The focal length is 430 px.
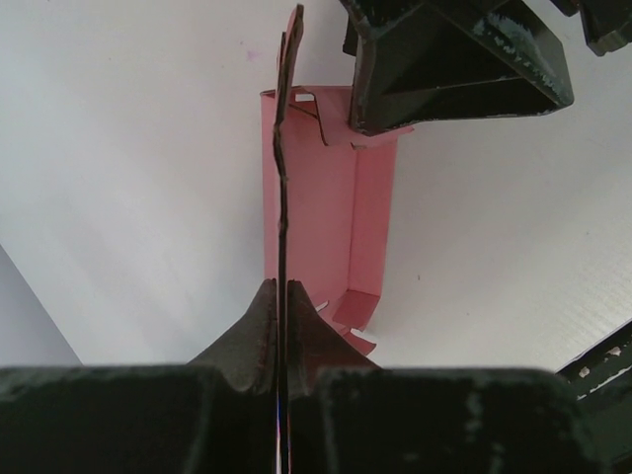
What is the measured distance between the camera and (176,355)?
0.440 metres

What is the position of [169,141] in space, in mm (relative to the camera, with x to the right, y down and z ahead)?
(-124, -81, 351)

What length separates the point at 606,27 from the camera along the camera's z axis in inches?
4.13

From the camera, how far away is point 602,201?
7.61 inches

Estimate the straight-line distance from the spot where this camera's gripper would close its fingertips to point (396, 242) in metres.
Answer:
0.124

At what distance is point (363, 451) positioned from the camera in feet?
0.098

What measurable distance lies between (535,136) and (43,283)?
0.666m

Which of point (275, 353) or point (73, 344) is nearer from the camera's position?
point (275, 353)

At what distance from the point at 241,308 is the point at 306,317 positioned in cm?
26.1

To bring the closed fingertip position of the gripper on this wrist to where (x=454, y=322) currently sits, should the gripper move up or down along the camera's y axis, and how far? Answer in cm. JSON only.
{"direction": "down", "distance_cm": 3.1}

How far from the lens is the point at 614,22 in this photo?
4.08 inches

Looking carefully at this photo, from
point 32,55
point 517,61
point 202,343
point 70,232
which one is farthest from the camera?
point 70,232

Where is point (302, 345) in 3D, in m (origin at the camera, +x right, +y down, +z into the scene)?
(-0.003, 0.022, 0.087)

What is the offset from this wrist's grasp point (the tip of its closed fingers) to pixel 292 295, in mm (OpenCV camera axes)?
(4, -1, -25)

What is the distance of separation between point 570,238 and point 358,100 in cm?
12.6

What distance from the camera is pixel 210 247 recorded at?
35.8 centimetres

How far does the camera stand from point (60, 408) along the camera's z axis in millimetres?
30

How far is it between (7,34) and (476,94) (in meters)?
0.562

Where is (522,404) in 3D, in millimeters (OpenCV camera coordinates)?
(15, 13, 33)

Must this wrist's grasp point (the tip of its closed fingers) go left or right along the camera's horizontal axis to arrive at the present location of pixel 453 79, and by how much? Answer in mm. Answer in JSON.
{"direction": "right", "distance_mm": 53}

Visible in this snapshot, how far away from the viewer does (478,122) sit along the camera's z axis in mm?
213

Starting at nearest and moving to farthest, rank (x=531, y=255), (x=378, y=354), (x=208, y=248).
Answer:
(x=531, y=255), (x=378, y=354), (x=208, y=248)

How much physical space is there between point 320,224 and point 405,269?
0.235ft

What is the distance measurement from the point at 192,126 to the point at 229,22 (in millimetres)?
85

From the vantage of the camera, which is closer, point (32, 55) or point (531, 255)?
point (531, 255)

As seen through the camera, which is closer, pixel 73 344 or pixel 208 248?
pixel 208 248

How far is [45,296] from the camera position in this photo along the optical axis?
0.621 m
